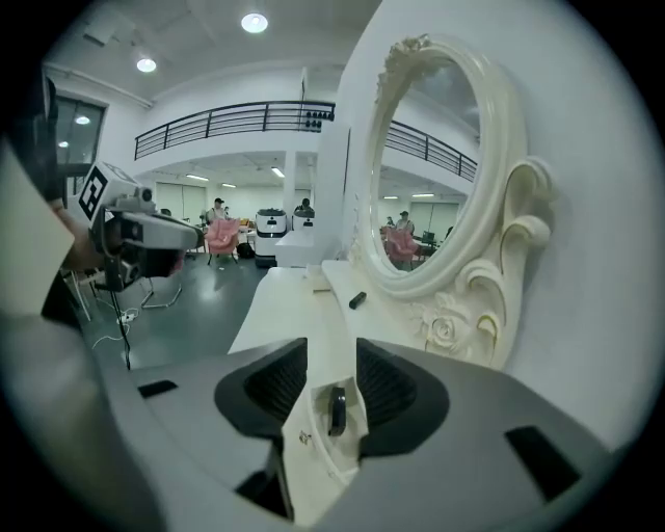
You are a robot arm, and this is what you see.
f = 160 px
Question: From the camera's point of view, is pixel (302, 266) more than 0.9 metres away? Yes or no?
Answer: Yes

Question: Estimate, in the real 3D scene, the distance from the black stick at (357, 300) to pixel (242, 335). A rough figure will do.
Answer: 0.3 metres

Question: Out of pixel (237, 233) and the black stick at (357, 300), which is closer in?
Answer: The black stick at (357, 300)

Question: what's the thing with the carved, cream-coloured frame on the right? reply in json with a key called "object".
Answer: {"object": "mirror"}

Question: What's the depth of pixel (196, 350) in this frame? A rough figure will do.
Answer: 1.0 metres

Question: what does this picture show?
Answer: it's a fisheye view from a gripper working over a cream dressing table with a fancy mirror, in a large white room with people and machines in the background.

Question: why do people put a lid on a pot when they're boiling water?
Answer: the lid traps heat, so the water boils faster.

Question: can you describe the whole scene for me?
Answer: a gripper with black fingertips is reaching toward a cream vanity table with an ornate mirror, and a small dark object sits in an open compartment between the fingers. another handheld gripper device with a black and white marker is on the left. behind it is a big bright room with a pink chair, a seated person, some robot-like machines and a balcony with a dark railing.

